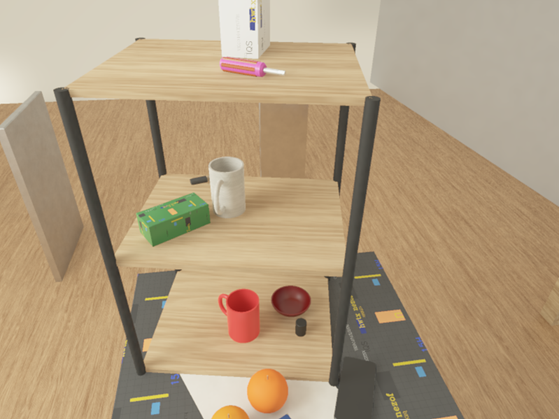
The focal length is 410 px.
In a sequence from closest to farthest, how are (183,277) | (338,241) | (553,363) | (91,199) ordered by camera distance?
(91,199), (338,241), (183,277), (553,363)

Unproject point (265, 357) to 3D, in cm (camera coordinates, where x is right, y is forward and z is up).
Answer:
(-3.0, 88.4, -31.6)

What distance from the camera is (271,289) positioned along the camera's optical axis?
3.450ft

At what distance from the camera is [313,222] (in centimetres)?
79.8

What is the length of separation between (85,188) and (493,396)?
1.881 metres

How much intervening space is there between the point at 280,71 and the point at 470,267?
7.495 ft

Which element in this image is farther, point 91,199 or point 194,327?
point 194,327

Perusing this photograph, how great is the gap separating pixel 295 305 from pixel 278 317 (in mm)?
55

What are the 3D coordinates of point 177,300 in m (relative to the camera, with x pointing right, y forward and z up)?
(-0.251, 1.018, -0.223)

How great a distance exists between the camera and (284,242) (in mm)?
745

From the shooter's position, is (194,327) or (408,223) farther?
(408,223)

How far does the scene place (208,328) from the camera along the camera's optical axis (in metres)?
0.947

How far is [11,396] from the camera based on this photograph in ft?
5.778

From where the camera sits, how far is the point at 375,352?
0.912 metres

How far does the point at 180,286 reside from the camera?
105.8cm

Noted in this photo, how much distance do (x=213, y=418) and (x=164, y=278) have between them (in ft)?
1.506

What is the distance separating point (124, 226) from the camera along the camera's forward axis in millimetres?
2779

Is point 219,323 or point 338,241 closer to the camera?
point 338,241

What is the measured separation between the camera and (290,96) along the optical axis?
1.715 feet

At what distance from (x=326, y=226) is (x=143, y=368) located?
0.476m

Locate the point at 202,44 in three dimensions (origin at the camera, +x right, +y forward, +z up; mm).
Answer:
(-140, 753, 299)

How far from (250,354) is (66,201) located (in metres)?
2.037

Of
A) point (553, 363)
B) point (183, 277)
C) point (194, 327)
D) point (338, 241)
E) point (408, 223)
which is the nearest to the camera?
point (338, 241)
